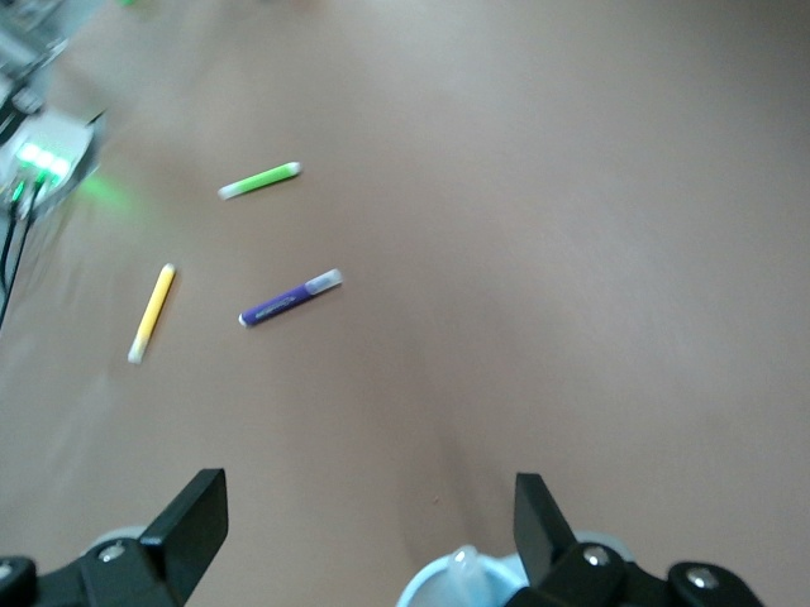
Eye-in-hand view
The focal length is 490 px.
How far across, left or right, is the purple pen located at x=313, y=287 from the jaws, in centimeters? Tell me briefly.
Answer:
About 8.2 cm to the left.
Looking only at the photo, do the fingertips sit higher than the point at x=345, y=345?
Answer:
No.
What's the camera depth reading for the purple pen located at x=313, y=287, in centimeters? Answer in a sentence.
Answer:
Its depth is about 49.9 cm.
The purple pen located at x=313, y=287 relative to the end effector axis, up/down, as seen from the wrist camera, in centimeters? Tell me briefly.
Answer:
Target offset 3.9 cm up.
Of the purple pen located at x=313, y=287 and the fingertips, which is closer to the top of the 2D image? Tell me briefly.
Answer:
The purple pen located at x=313, y=287 is nearer the top of the 2D image than the fingertips.
